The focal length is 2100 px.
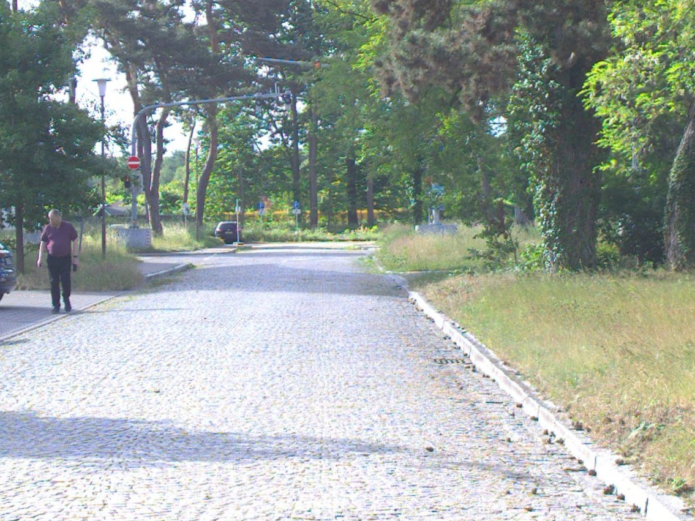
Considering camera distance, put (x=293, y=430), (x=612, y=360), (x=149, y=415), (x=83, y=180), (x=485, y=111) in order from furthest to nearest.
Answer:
(x=83, y=180) → (x=485, y=111) → (x=612, y=360) → (x=149, y=415) → (x=293, y=430)

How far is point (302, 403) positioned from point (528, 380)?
260 cm

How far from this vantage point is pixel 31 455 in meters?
13.5

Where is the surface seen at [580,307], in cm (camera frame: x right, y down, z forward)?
(265, 53, 2403)

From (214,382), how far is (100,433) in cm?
455

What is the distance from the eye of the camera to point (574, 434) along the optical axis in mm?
14957

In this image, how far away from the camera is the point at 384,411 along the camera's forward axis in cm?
1680

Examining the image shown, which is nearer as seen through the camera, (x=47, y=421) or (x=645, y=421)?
(x=645, y=421)

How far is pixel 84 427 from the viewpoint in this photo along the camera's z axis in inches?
610

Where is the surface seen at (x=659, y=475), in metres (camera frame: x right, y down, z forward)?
(1.75, 1.20, 11.88)

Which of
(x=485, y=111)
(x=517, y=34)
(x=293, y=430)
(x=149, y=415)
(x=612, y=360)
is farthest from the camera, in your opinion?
(x=485, y=111)

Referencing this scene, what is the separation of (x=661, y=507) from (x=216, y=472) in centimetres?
285

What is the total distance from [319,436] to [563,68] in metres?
20.7

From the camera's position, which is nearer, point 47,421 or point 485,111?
point 47,421

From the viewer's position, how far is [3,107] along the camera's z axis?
48724mm

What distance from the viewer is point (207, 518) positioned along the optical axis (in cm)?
1052

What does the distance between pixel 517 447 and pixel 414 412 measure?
2251mm

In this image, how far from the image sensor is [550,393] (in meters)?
17.7

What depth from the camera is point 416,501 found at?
1142 centimetres

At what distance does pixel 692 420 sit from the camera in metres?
13.8

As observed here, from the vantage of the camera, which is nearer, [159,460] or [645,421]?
[159,460]

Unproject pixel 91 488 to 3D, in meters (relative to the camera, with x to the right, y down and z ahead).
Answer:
(-1.43, 1.27, 11.72)

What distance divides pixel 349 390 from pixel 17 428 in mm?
4058
